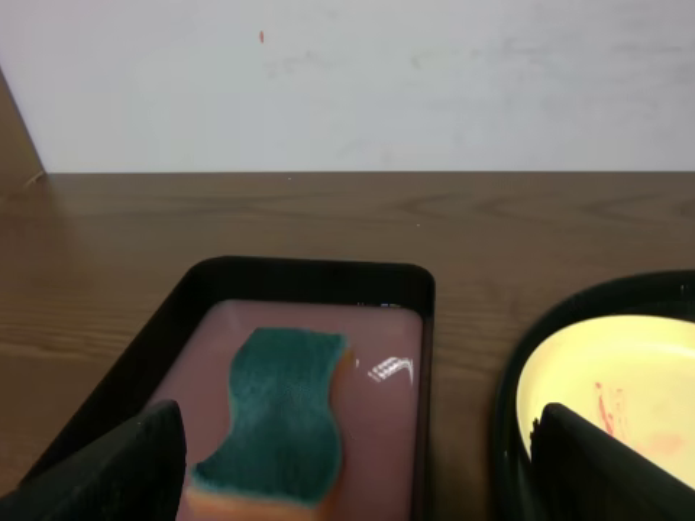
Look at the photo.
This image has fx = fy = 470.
**What's the range from the camera to the point at <342, 143>?**
0.588 m

**depth from camera for the point at <297, 252>**
0.455 m

**Let me know the depth of the point at <526, 112>.**
0.539 m

**how far away is the point at <80, 65> from the camera in this shot**
0.577 m

**In the actual world, the point at <297, 252> is how far from the point at <526, 112>?**
0.315 m

